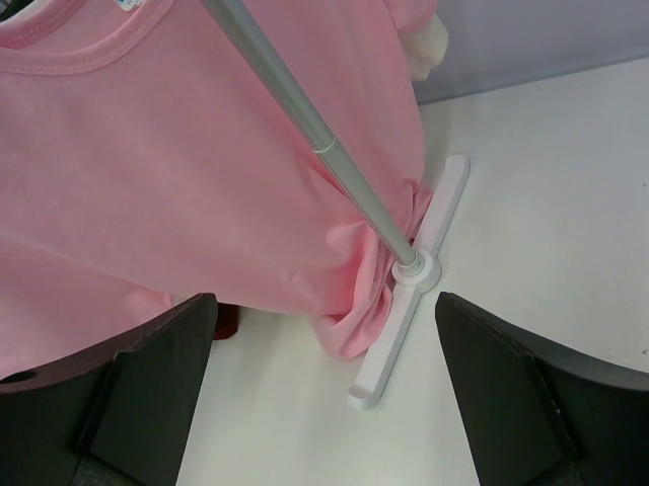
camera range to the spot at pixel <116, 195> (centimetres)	30
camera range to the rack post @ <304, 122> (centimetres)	31
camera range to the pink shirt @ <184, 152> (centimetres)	32
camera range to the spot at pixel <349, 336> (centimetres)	49
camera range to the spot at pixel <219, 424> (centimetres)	55
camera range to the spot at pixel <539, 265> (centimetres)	46
